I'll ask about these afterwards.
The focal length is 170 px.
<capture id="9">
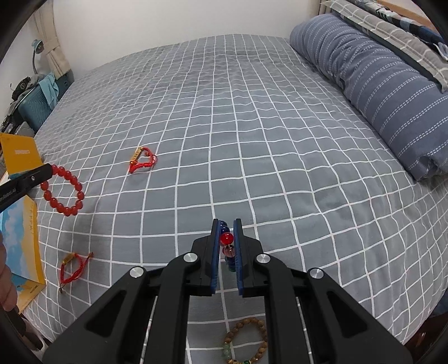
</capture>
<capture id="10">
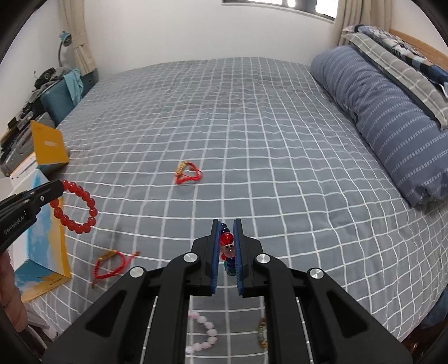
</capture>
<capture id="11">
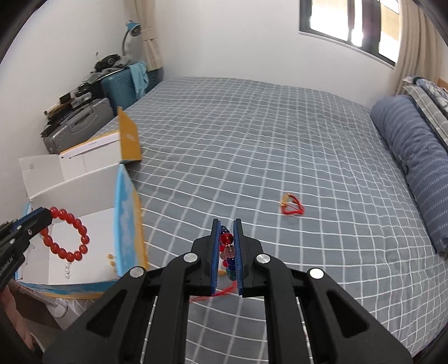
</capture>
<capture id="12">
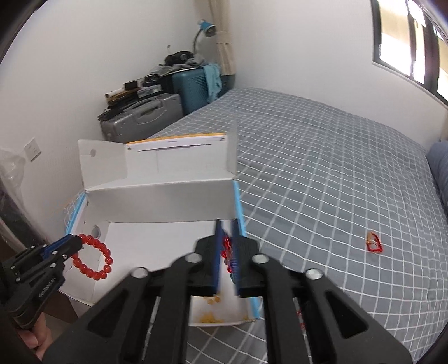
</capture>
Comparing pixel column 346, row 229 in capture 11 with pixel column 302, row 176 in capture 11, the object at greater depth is pixel column 302, row 176 in capture 11.
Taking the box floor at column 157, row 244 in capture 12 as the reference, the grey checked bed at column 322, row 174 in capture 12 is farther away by 17.9 centimeters.
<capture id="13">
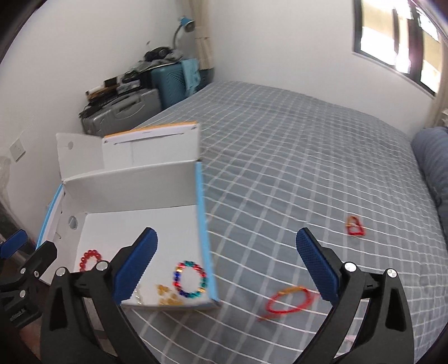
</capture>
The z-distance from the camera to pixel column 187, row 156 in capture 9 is 28.4 centimeters.
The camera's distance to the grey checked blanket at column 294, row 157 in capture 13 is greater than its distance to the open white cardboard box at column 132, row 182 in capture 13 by 23.7 centimeters.
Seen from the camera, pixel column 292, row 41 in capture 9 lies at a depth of 61.0 centimeters.
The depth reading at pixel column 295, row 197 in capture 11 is 39.5 centimeters.
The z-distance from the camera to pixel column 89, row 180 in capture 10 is 33.5 centimeters.
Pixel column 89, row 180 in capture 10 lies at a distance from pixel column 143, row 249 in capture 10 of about 26.4 centimeters.
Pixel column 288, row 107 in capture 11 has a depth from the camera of 79.4 centimeters.
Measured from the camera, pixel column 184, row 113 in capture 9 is 37.3 centimeters away.
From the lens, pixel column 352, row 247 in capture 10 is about 23.6 centimeters away.
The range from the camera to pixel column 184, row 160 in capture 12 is 52.7 centimeters.
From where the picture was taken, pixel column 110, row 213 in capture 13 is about 35.2 centimeters away.
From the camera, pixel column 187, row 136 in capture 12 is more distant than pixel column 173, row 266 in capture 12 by 45.2 centimeters.
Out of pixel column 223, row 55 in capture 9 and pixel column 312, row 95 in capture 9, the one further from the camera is pixel column 223, row 55 in capture 9.
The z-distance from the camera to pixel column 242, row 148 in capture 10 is 40.9 centimeters.
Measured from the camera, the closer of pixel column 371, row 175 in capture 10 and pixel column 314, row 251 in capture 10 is pixel column 314, row 251 in capture 10.
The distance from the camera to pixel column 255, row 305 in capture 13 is 23.0 centimeters.
